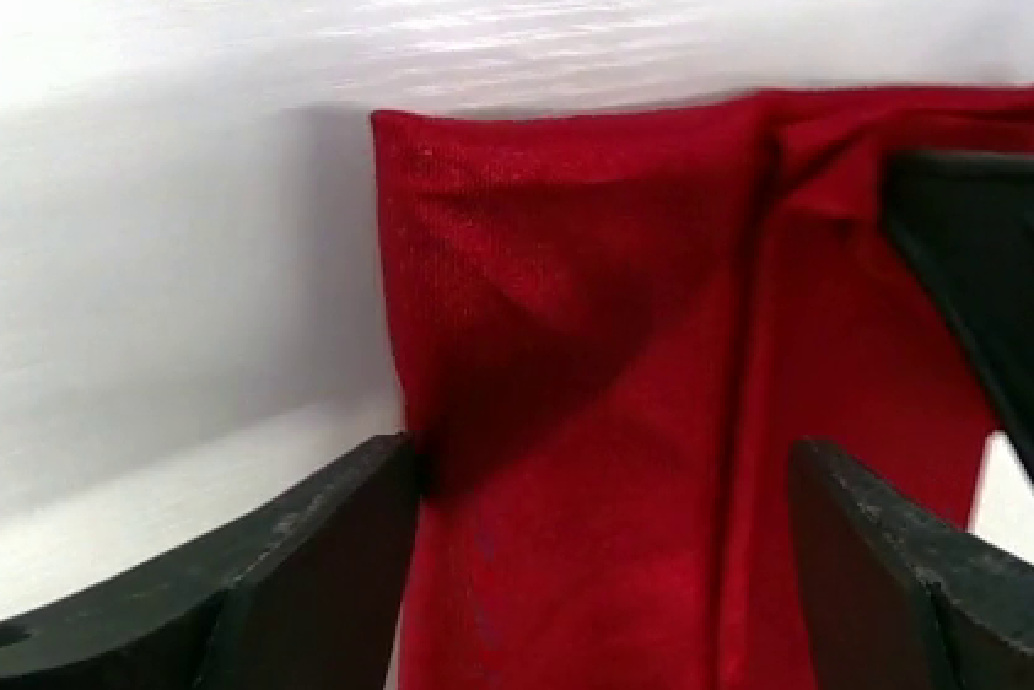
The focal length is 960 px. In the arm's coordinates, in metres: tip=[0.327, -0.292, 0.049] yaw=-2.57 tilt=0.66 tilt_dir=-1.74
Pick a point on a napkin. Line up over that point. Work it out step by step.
Napkin: at (583, 241)
Spot straight below the gripper: (524, 377)
Gap right in the image ≈ 0.012 m
Gap up in the image ≈ 0.024 m
Image right, in the arm's axes = (cos(yaw), sin(yaw)) = (cos(-2.57), sin(-2.57)) = (-0.841, -0.541)
Image up, in the arm's axes = (-sin(yaw), cos(yaw)) = (0.541, -0.841)
Move = gap right × image right + gap up × image up = 0.012 × (-0.841, -0.541) + 0.024 × (0.541, -0.841) = (0.003, -0.027) m
Target = tip + move = (0.327, -0.292) + (0.003, -0.027) = (0.330, -0.319) m
Distance to move = √(0.003² + (-0.027)²) = 0.027 m
Lined up before moving (within 0.02 m)? 0.027 ≥ 0.02, so no
